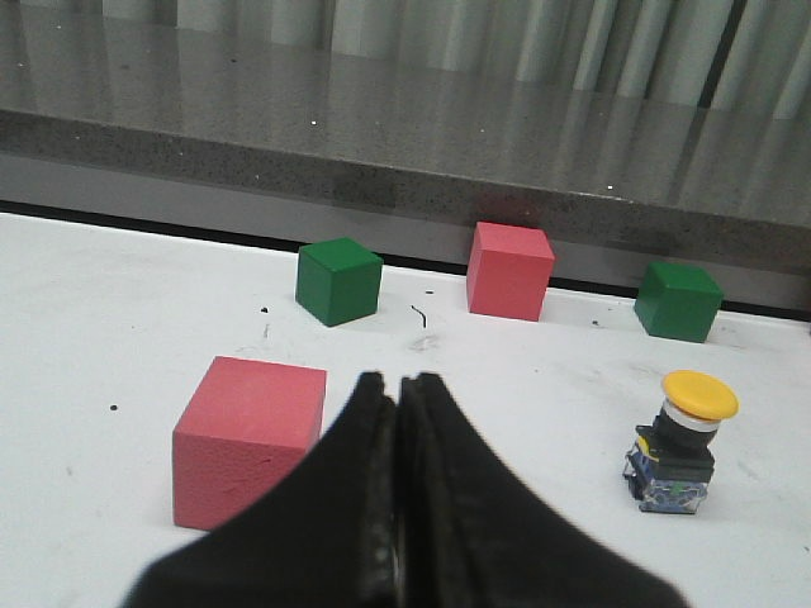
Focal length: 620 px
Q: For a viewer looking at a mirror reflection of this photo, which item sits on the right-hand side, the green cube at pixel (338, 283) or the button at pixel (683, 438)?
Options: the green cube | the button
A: the green cube
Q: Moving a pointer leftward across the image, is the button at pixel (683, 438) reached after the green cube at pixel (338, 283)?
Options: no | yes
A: no
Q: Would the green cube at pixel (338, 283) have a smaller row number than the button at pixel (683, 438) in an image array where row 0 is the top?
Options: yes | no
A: yes
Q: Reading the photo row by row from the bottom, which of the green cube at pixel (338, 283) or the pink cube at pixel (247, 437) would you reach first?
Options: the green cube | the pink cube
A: the pink cube
